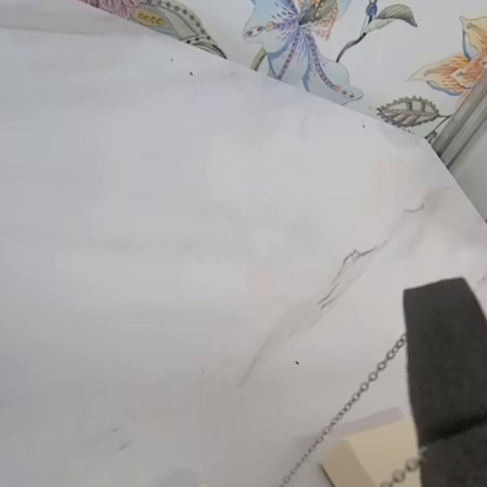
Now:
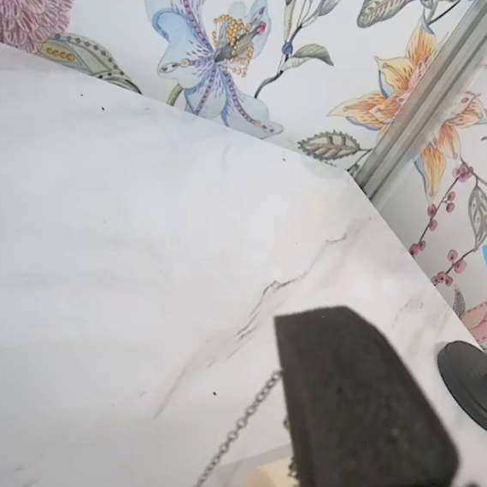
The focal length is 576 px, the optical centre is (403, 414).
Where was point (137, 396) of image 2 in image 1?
[225, 363]
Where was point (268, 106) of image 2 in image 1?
[349, 70]
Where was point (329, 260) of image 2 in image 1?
[408, 229]
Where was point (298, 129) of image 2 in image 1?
[378, 94]
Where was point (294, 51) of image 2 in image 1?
[378, 12]
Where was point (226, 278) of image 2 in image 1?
[308, 247]
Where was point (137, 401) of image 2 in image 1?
[225, 367]
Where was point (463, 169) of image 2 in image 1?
out of view
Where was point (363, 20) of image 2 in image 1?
out of view
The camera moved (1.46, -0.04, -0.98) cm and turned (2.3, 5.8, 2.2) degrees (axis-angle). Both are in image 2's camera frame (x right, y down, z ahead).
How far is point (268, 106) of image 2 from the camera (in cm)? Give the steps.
Same point in image 1: (349, 70)
Lens distortion: small, but non-square pixels can throw off triangulation
Estimated depth ≈ 62.4 cm
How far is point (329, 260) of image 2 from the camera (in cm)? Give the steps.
Same point in image 1: (408, 229)
Lens distortion: small, but non-square pixels can throw off triangulation
Estimated depth ≈ 54.9 cm
